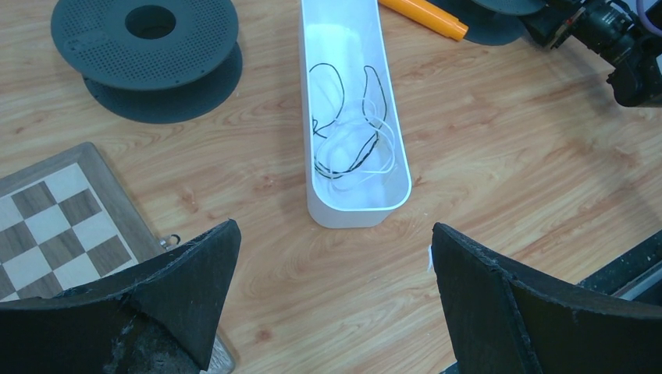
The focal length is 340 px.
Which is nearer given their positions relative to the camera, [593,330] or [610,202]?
[593,330]

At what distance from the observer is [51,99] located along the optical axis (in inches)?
15.82

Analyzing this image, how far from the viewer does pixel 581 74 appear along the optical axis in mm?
587

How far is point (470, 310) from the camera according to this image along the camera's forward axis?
107 millimetres

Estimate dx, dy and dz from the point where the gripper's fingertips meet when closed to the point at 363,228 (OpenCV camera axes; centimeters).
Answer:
(3.3, 2.9, 25.7)

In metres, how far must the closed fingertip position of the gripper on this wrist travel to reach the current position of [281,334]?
0.24

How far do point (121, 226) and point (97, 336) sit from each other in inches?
12.80

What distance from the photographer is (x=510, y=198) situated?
46.0 centimetres

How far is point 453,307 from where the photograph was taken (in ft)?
0.40

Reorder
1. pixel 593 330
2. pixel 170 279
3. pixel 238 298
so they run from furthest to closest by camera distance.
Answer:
pixel 238 298
pixel 170 279
pixel 593 330

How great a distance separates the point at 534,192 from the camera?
470 millimetres

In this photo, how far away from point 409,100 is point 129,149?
375mm

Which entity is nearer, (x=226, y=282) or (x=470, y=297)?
(x=470, y=297)

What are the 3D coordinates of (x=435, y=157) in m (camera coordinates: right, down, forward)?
(0.135, -0.046, 0.464)

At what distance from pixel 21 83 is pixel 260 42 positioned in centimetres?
29.6

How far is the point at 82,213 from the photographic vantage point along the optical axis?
13.16 inches

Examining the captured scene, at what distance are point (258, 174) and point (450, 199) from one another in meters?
0.25

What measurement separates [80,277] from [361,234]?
0.28 m

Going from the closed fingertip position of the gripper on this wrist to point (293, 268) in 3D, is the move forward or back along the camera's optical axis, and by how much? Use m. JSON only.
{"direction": "forward", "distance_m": 0.224}

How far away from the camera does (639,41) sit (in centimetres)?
48.4

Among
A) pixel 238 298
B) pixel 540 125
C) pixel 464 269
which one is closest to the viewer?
pixel 464 269

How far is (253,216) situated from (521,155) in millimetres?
390

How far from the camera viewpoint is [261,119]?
1.447 feet

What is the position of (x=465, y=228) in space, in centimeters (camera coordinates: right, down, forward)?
(16.4, 4.9, 42.9)

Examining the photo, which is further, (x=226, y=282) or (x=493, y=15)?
(x=493, y=15)

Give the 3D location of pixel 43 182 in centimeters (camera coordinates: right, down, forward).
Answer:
(-29.9, -0.8, 33.9)

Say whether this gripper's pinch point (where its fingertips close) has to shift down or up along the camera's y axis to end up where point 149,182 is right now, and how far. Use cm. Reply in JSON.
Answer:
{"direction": "up", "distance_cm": 2.6}
